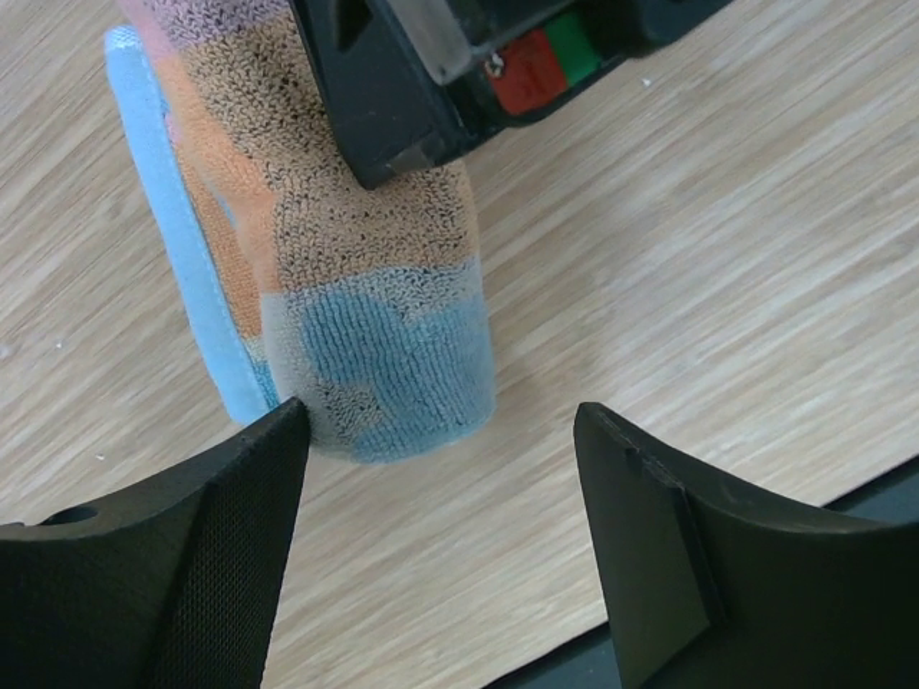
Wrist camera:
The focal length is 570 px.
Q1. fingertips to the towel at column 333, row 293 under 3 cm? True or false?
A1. False.

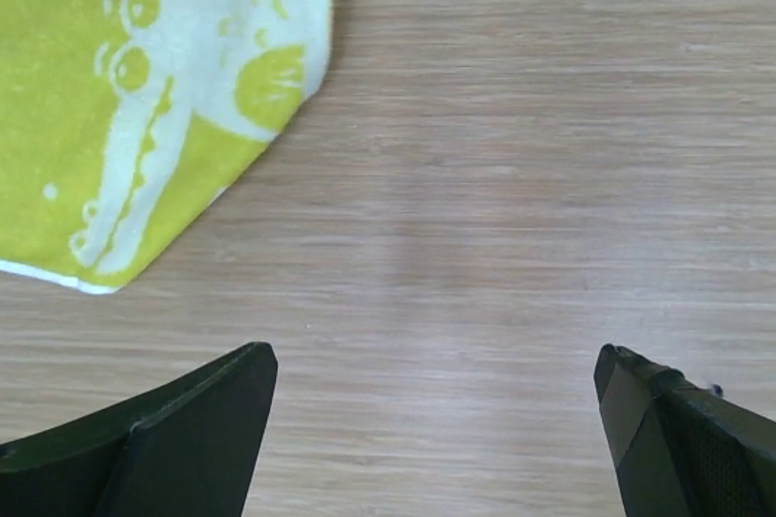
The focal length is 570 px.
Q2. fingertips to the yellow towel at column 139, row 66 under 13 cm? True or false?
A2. False.

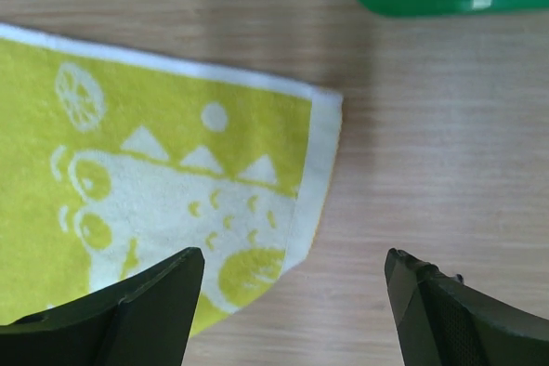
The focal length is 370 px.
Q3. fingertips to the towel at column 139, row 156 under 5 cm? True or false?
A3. False.

